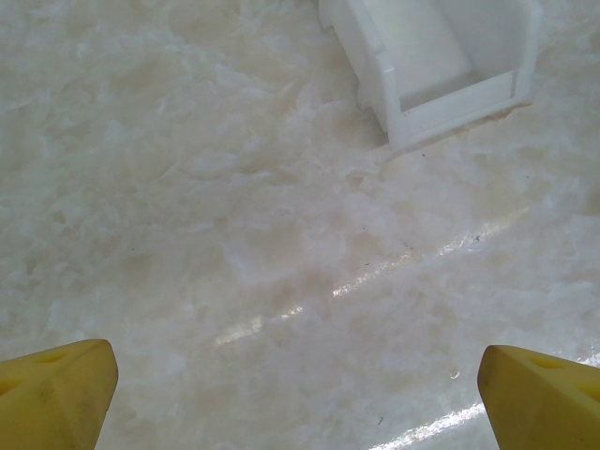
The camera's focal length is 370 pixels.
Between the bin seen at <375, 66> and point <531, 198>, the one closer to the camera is the bin seen at <375, 66>.
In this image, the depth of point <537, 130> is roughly 31.6 centimetres.
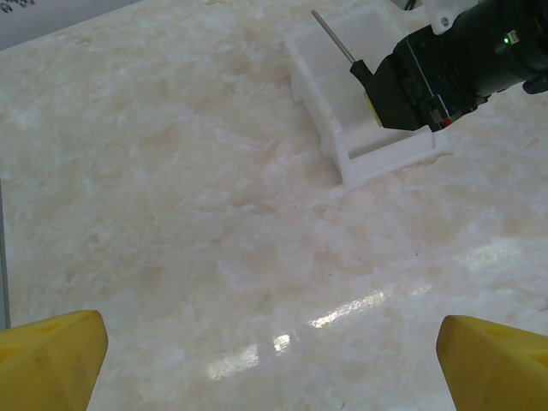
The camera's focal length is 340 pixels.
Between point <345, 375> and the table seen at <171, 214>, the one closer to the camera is point <345, 375>.
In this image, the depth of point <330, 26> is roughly 37.8 centimetres.
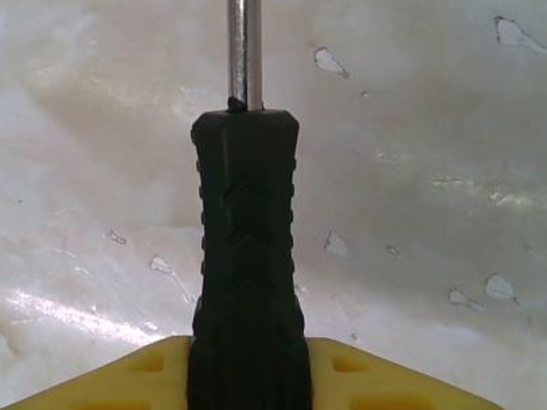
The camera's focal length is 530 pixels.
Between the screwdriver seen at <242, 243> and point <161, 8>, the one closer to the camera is the screwdriver seen at <242, 243>.
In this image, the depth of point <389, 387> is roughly 7.5 centimetres.
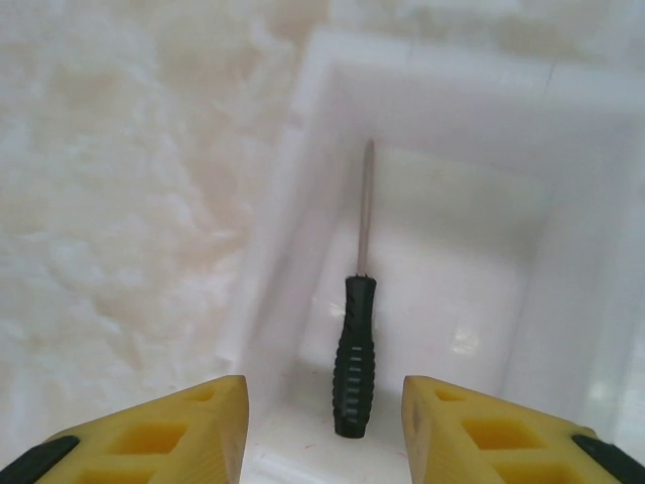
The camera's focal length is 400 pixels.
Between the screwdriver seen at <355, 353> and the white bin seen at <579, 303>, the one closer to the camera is the white bin.
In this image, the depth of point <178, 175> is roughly 23.4 centimetres.
